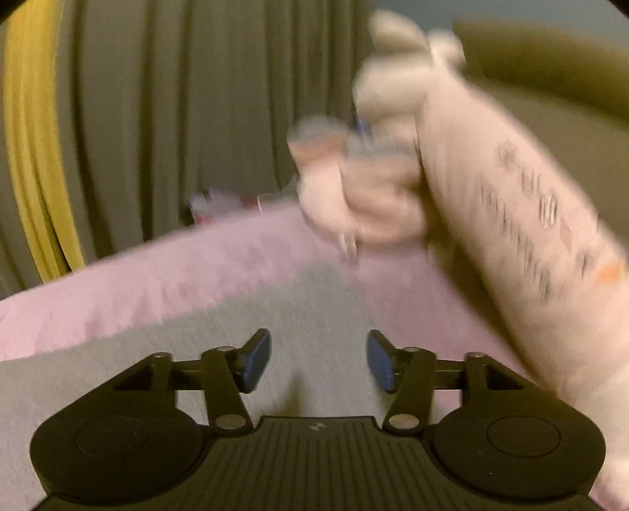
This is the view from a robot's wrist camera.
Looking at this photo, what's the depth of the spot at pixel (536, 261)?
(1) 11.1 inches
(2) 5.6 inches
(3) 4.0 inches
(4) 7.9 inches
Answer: 4
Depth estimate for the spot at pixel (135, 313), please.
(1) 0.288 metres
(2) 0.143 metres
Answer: 1
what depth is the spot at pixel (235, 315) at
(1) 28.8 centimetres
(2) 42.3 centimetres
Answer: 1
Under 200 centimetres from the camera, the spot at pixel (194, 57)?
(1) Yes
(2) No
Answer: 1
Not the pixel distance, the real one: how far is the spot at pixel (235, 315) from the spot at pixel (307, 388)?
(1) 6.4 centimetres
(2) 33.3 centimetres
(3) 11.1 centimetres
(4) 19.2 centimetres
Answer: 3
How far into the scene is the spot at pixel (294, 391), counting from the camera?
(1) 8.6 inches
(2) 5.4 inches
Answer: 1
